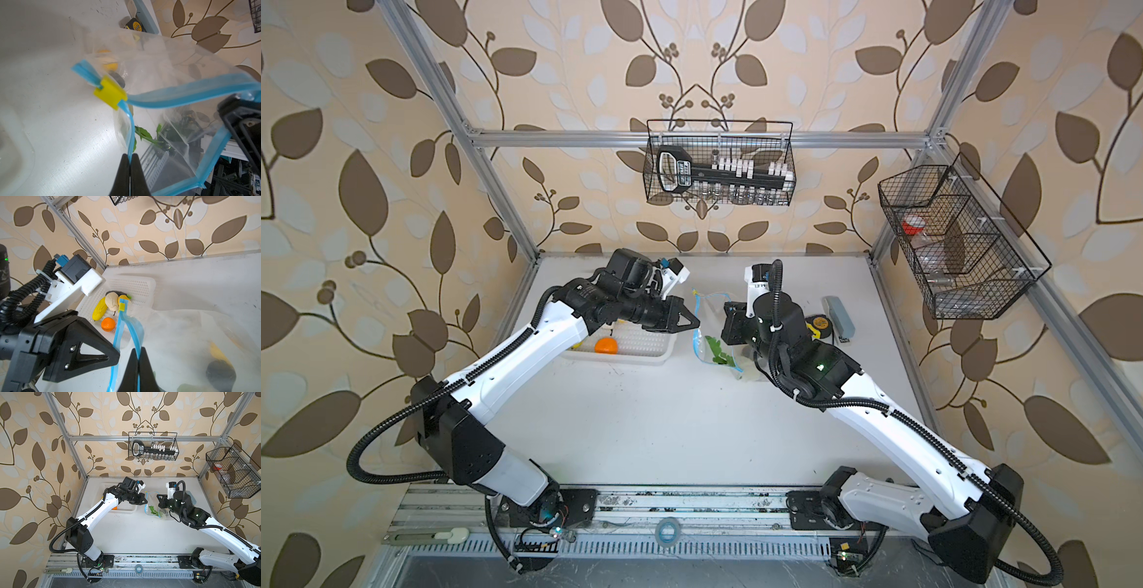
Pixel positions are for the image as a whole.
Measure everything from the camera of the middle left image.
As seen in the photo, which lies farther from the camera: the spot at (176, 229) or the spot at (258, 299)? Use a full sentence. Measured from the camera, the farther of the spot at (176, 229) and the spot at (258, 299) is the spot at (176, 229).
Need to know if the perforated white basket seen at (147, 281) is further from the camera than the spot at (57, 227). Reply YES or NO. NO
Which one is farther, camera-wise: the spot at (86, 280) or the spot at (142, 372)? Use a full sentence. Of the spot at (86, 280) and the spot at (142, 372), the one farther from the camera is the spot at (86, 280).
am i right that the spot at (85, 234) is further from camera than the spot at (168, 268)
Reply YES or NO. YES
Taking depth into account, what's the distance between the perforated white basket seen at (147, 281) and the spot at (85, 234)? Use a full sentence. The vector from the perforated white basket seen at (147, 281) to the spot at (85, 234) has a length of 0.550 m.
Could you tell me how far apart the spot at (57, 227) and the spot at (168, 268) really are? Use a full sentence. The 3D distance between the spot at (57, 227) and the spot at (168, 268) comes to 0.654 m.
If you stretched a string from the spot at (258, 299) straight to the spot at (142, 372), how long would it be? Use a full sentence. As the crow flies, the spot at (258, 299) to the spot at (142, 372) is 0.439 m.
